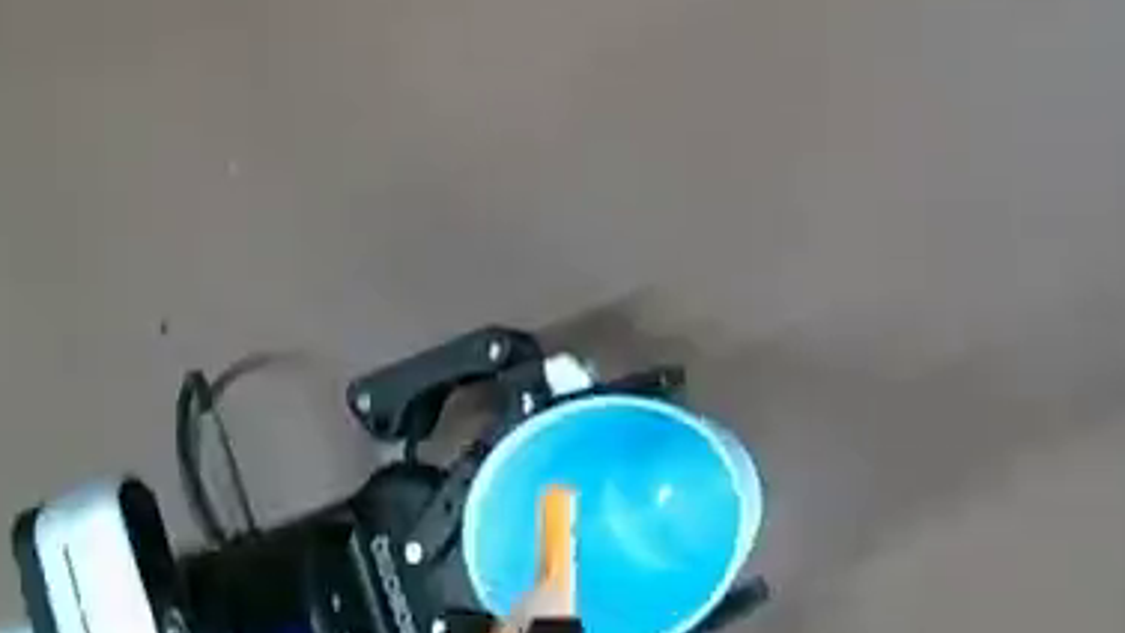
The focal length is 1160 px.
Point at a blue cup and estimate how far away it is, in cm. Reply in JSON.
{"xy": [663, 482], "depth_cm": 36.4}
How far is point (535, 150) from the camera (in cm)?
41.7
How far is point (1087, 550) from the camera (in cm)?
35.5
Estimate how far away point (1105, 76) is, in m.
0.356
